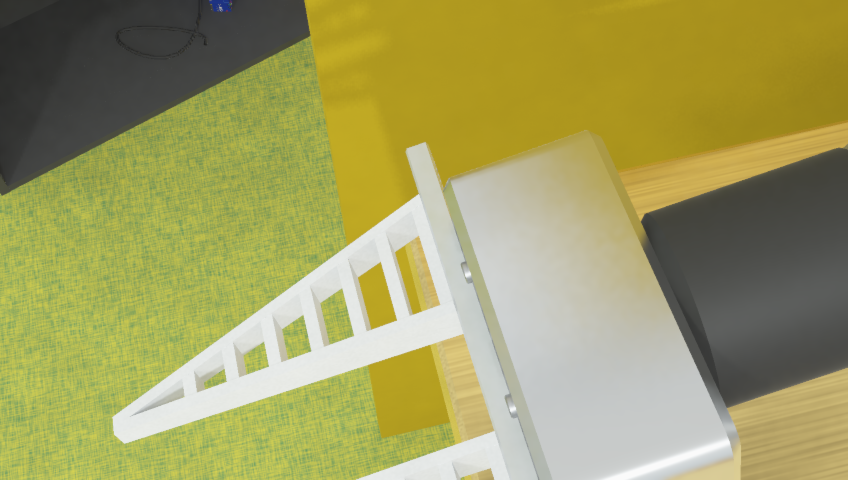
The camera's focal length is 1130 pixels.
Q1. what is distance of point 828,225 to the camera
[a] 0.13 metres
[b] 0.23 metres
A1. b

Q2. In the actual world, point 645,207 is how far from point 550,248?
[a] 0.38 metres
[b] 0.15 metres
[c] 0.59 metres
[d] 0.24 metres
A2. b

Q3. What's the distance from my viewpoint to point 350,302?
[a] 0.12 metres
[b] 1.22 metres
[c] 0.26 metres
[d] 0.57 metres
A3. c

Q4. What distance is there between point 350,302 and point 758,231?
[a] 0.09 metres
[b] 0.05 metres
[c] 0.03 metres
A4. a

Q5. Is point 758,231 in excess of 0.094 metres from the lens?
[a] No
[b] Yes
A5. b

Q6. What's the as-the-crow-flies distance from point 642,381 to point 828,225?
[a] 0.05 metres
[b] 0.08 metres
A6. a

